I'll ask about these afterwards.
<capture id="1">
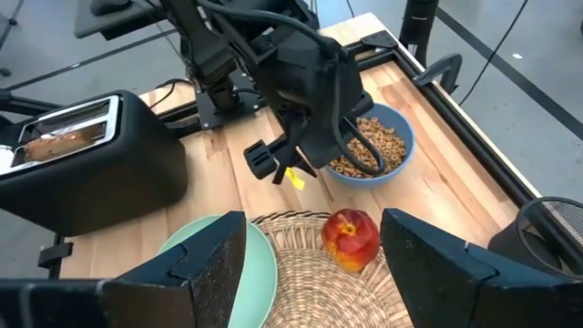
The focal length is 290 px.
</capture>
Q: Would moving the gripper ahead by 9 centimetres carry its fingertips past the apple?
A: nope
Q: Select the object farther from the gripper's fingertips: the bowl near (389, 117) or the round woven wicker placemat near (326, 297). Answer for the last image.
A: the bowl
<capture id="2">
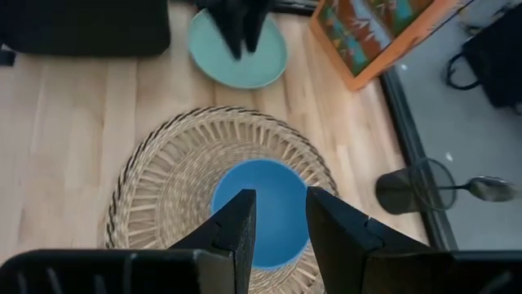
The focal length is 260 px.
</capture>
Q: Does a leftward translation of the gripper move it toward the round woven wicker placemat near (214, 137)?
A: yep
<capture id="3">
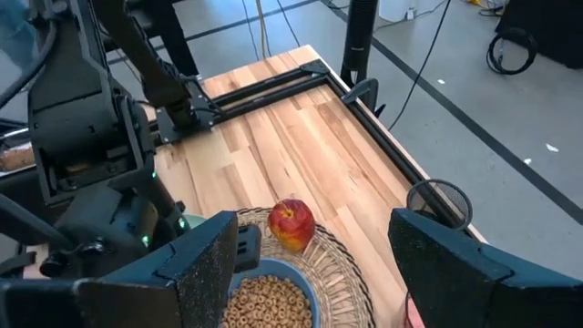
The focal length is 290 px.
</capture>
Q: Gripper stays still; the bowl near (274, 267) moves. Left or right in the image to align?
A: right
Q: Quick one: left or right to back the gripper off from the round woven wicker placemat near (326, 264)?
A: left
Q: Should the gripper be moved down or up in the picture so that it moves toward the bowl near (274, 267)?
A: down
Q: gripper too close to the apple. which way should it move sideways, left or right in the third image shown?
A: right
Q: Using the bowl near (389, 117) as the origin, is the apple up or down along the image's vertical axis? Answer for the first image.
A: down
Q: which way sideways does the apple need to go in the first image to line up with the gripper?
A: left
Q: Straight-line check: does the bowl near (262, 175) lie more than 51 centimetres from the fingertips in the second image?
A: nope
